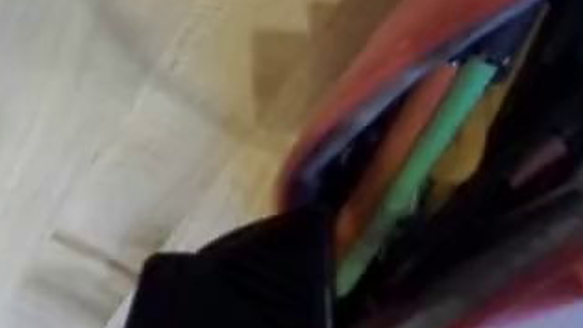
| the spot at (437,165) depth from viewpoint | 23.9 cm |
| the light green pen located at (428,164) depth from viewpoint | 23.2 cm |
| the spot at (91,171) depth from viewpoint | 30.9 cm |
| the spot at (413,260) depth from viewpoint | 25.0 cm |
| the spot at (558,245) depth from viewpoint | 21.8 cm |
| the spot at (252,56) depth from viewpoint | 27.4 cm |
